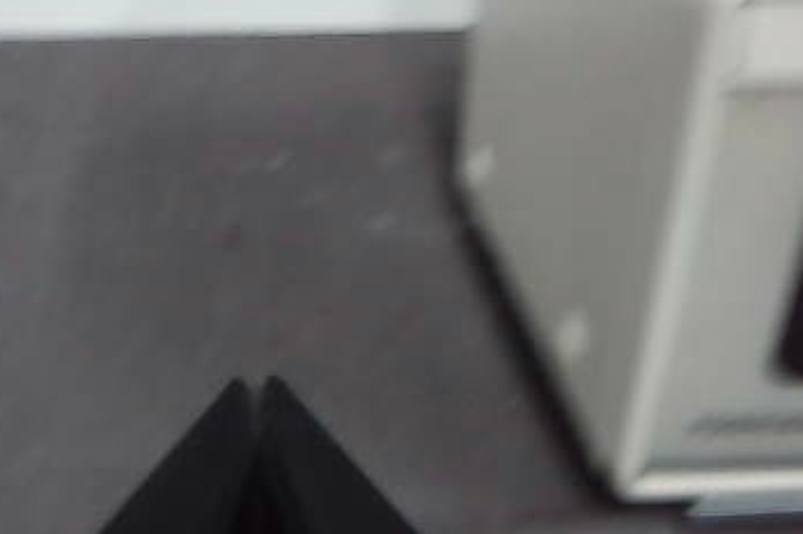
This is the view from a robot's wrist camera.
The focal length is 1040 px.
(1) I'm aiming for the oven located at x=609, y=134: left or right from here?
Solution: That's right.
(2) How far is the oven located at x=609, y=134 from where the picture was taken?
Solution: Estimated at 320 mm.
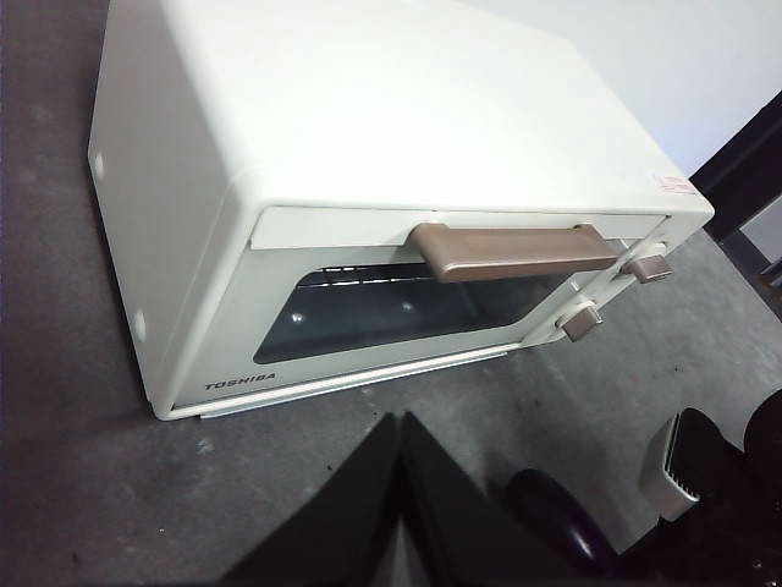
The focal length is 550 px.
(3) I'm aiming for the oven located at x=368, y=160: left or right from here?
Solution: That's left.
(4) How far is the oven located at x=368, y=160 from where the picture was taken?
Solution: Estimated at 232 mm.
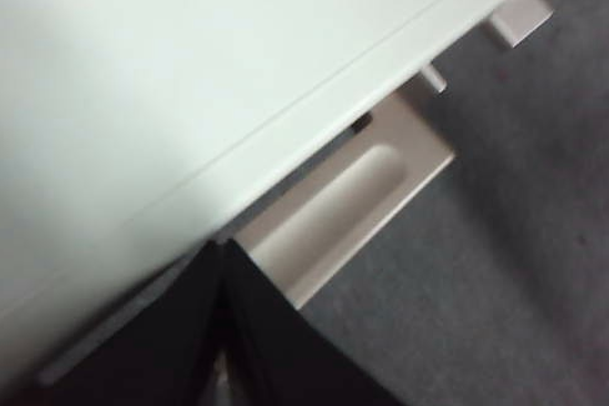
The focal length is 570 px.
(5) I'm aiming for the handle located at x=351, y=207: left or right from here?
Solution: That's right.
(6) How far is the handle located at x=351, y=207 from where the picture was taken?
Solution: Estimated at 150 mm.
